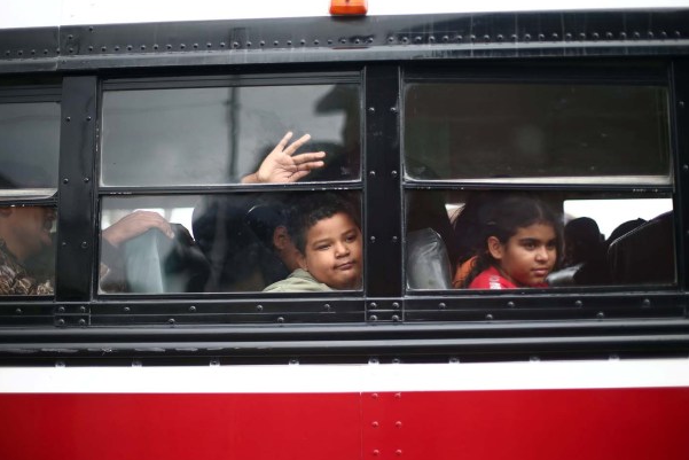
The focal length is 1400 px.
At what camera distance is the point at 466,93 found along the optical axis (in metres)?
4.66

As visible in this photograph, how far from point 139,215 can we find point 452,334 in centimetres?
116

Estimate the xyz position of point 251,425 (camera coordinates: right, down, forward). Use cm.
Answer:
(-30, 63, 454)

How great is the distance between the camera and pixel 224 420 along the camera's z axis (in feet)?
14.9

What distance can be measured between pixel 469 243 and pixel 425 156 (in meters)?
0.35

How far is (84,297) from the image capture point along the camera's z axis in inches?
185

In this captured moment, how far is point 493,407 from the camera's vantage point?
14.6 feet

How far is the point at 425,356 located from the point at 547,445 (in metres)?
0.48

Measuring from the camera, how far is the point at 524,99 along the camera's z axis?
184 inches

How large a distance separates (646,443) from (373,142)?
131cm

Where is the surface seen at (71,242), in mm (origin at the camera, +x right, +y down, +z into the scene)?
(-914, 42, 4692)

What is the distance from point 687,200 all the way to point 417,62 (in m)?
0.99

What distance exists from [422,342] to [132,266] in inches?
42.2

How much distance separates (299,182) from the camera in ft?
15.3

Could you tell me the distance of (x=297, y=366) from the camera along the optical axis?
4526mm

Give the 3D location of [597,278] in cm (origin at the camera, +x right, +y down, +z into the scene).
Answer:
(84, 16, 467)

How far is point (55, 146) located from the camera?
4869 millimetres

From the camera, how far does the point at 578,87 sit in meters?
4.67
